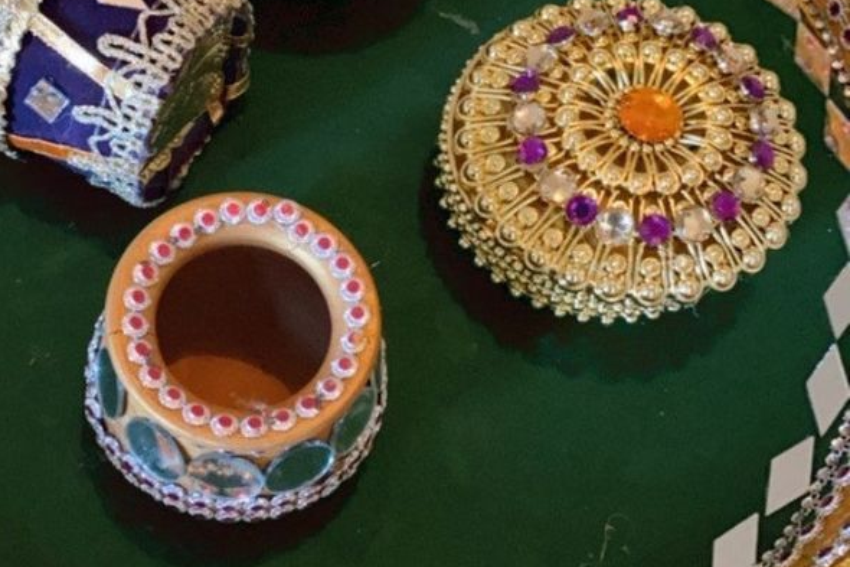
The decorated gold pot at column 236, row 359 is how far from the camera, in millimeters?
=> 556
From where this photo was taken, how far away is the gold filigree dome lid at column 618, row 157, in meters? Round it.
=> 0.56
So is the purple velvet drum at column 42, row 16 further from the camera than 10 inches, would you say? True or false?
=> True
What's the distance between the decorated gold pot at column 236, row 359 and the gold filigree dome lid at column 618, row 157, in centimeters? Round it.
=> 10
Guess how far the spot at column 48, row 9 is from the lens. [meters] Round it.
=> 0.53
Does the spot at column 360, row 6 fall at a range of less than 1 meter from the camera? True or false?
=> True
